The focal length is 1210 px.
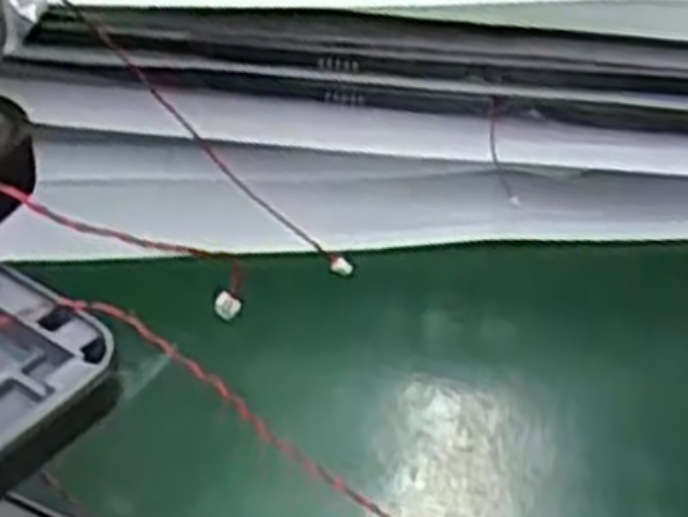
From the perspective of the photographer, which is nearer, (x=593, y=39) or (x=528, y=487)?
(x=528, y=487)

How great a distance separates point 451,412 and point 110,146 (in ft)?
0.46

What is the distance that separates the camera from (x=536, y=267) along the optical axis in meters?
0.35

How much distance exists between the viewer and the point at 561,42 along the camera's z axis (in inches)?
13.33

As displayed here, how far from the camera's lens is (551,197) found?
1.193 ft

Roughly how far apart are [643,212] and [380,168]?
0.268 ft

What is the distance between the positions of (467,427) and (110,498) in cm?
8.5

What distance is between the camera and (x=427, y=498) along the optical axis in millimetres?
278

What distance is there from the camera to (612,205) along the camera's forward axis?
0.36 m

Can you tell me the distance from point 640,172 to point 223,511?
0.16m

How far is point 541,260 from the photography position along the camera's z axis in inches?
13.78

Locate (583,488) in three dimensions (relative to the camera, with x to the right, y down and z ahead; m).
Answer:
(0.056, 0.053, 0.277)

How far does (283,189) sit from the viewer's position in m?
0.38

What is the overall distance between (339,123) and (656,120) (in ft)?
0.30

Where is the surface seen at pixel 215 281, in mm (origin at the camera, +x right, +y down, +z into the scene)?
(-36, 6, 343)

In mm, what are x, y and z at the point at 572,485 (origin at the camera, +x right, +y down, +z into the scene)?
(53, 53, 278)

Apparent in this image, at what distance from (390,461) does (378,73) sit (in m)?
0.12

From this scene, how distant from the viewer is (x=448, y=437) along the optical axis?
29.1 centimetres

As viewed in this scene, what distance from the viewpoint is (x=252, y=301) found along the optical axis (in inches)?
13.55

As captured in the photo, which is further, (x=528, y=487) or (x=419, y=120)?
(x=419, y=120)
